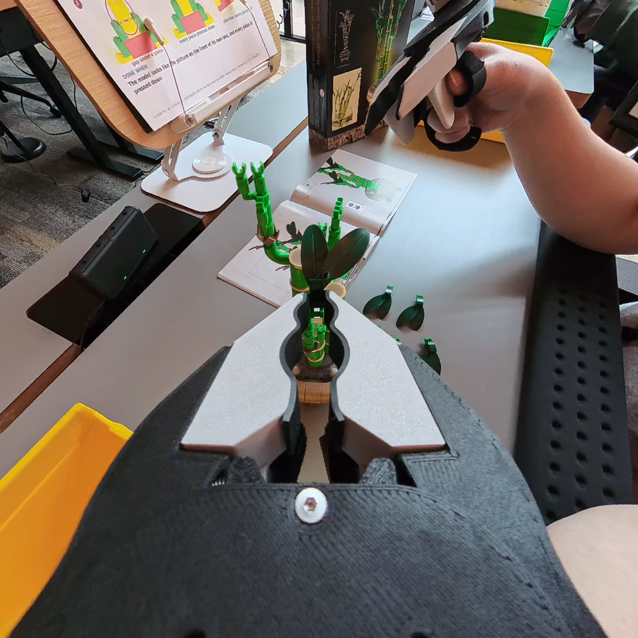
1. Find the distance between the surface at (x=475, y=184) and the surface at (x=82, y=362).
685 mm.
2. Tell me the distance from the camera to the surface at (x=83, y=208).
1488 mm.
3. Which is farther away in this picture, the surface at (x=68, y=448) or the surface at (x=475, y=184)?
The surface at (x=475, y=184).
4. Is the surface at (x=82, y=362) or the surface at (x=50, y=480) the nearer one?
The surface at (x=50, y=480).
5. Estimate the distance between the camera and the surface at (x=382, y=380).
81 mm.
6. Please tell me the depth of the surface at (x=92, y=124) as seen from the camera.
1863 mm.
